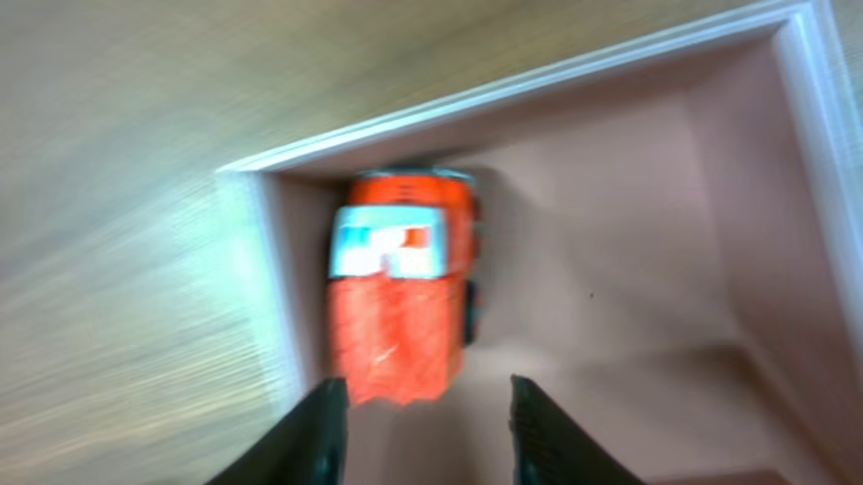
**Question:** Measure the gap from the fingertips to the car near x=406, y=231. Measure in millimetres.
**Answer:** roughly 92 millimetres

